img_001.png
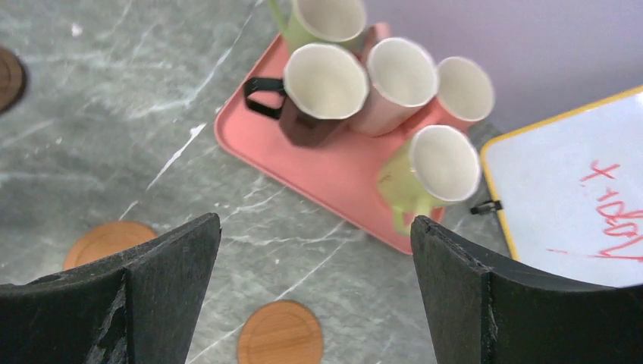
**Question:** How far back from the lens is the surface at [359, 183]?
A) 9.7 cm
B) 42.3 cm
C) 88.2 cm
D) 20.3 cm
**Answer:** B

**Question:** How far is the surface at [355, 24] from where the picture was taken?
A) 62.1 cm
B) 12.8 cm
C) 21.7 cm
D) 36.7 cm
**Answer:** D

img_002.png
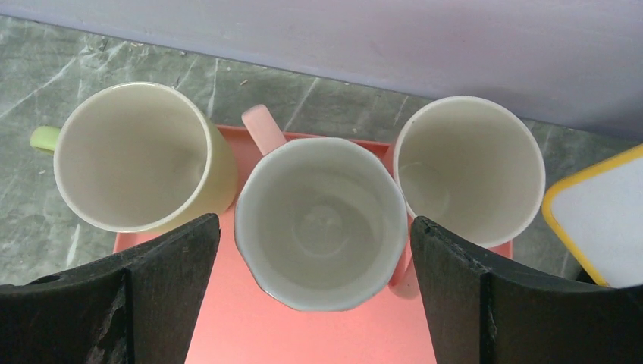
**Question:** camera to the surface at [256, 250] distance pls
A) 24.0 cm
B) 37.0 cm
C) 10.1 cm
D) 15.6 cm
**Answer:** D

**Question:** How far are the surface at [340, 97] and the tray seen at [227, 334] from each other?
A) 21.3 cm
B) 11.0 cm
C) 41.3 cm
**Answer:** A

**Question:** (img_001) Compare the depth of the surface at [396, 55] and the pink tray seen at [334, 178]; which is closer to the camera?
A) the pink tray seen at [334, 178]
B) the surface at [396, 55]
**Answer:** B

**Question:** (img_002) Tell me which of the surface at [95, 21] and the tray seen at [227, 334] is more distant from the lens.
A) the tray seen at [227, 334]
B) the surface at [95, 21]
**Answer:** B

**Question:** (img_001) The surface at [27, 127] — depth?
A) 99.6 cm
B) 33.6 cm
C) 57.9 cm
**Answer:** B

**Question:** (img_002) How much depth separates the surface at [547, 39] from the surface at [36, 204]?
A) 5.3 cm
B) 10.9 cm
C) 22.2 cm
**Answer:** A

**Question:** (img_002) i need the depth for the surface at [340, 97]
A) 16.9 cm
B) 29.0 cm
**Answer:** B

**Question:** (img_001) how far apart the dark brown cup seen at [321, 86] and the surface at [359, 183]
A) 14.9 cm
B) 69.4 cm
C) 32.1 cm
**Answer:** A

